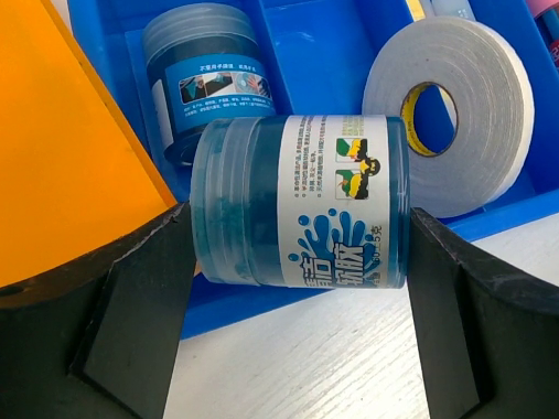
Which way, left or right, should you tell someone standing in front of the camera and facing it to turn so the orange folder is straight ahead? Answer: right
If the white tape roll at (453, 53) swapped spots with whatever lies at the centre of the frame, would the white tape roll head right or left? Answer: left
Coming at the white tape roll from the side opposite the gripper: is that from the left or right in the image? Answer: right
Is it false that the white tape roll is closer to the camera than the blue jar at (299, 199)? Answer: yes
Would pulling the orange folder to the left bring it closer to the centre of the photo? Answer: no
Turn the image a quarter turn counterclockwise. Which of the white tape roll or the blue jar would then be further left? Answer: the white tape roll
